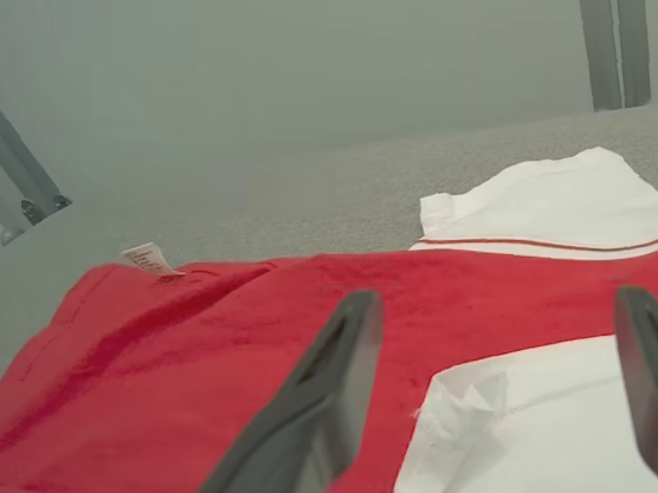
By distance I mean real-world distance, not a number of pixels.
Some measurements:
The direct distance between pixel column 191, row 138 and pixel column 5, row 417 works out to 70.9 cm.
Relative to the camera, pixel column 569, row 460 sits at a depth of 20.0 cm.
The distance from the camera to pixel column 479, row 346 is 26.2 cm.
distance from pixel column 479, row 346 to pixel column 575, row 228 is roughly 9.5 cm
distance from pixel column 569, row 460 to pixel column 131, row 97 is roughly 95.1 cm
